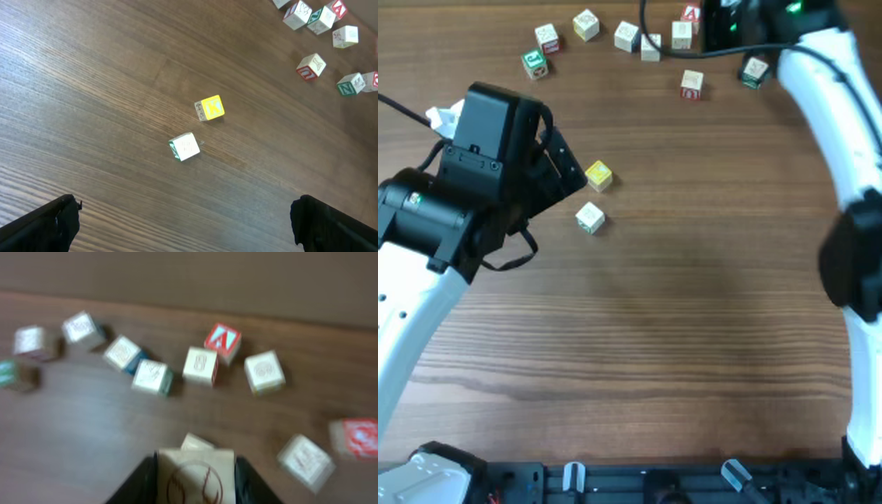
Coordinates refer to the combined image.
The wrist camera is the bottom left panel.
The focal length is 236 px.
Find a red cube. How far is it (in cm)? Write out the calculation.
Location: (360, 436)
Edges: (358, 418), (361, 459)
Span in pixels = sqrt((361 - 358)**2 + (459 - 418)**2) = 41 px
Physical span ~ 3.6 cm
Depth = focal length * physical span / span in pixels = 236 * 3.6 / 41 = 20.7 cm
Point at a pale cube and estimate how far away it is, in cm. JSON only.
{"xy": [195, 476], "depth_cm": 8.5}
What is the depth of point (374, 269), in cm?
18.3
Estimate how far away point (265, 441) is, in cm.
24.2
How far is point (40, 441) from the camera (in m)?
0.28
